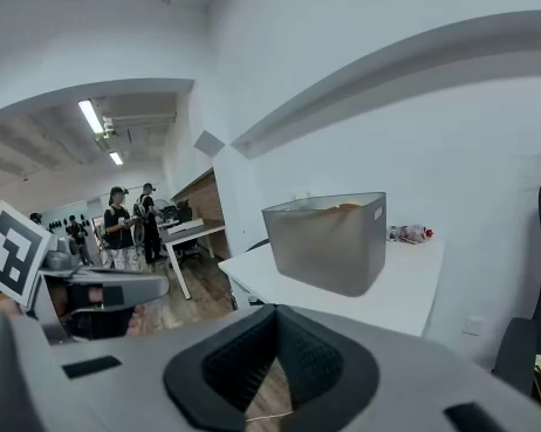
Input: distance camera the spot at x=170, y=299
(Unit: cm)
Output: I'd estimate 190.4cm.
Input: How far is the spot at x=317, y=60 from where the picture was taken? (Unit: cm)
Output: Maybe 59.4cm.
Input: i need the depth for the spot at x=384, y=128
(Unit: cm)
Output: 61.4cm from the camera.
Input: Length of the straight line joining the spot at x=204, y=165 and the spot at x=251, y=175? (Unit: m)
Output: Around 1.021m.
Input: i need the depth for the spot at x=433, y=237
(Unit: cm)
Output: Roughly 54.1cm from the viewpoint.
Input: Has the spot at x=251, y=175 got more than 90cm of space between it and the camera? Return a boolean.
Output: true
